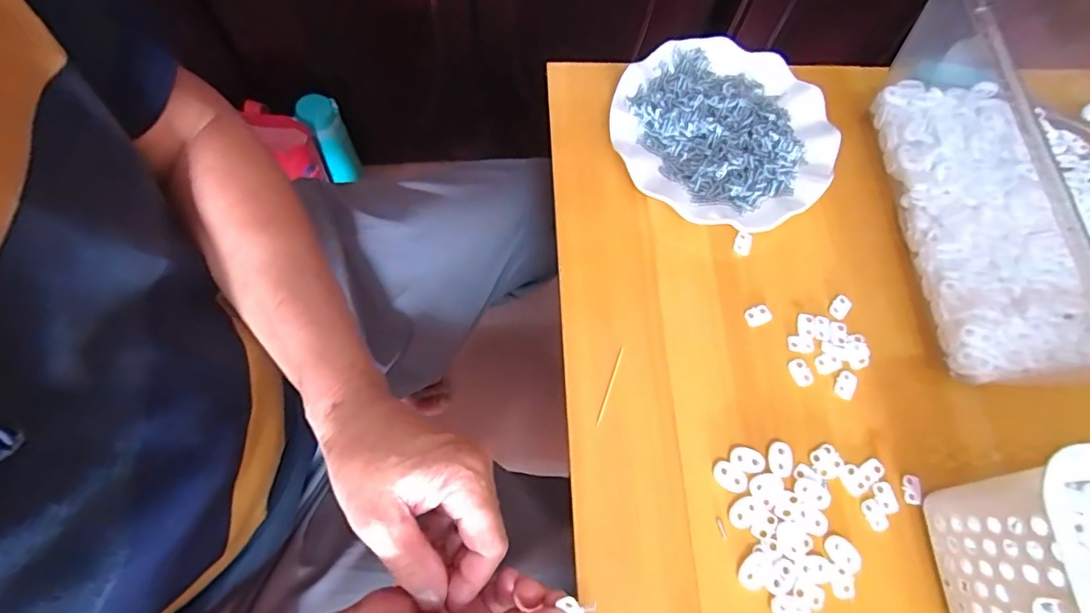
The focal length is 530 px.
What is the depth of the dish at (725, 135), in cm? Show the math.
Edge pixels: (609, 135), (841, 135)
Actual size: about 19.6 cm
Apparent size = 841 - 609 = 232 px
Depth = focal length * actual size / apparent size = 530 * 19.6 / 232 = 44.8 cm
